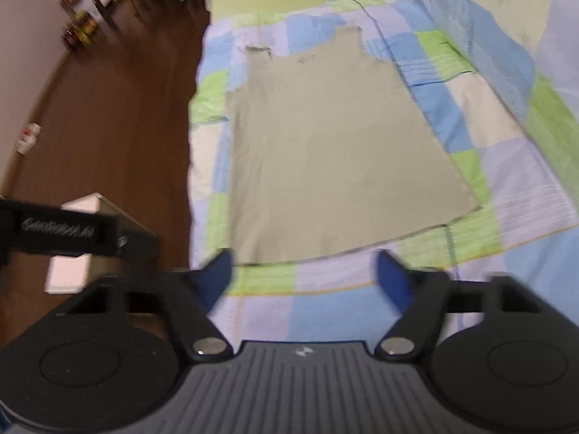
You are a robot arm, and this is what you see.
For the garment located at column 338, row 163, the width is 342 mm.
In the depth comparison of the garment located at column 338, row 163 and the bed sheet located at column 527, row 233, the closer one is the bed sheet.
